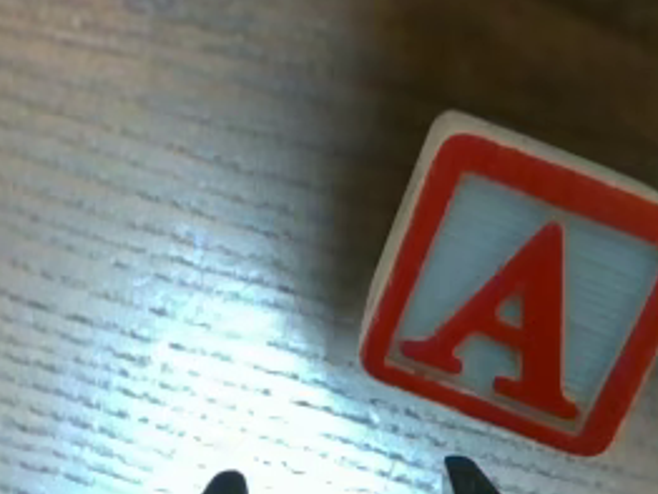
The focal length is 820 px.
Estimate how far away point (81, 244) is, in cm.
12.1
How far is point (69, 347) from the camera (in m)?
0.125
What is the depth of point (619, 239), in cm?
8.3
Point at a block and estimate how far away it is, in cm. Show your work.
Position in the image: (543, 257)
Edges: (479, 416), (580, 159)
Size in the image = √((580 − 479)² + (416 − 159)²) = 276 px
True size ≈ 2.9 cm
Depth = focal length × true size ÷ size in the image = 820 × 2.9 ÷ 276 = 8.6 cm
